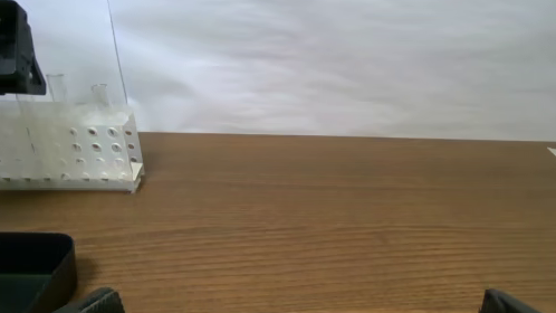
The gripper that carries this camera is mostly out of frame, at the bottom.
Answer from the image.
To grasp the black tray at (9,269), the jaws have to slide left.
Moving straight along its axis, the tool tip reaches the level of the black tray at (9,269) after 146 mm.
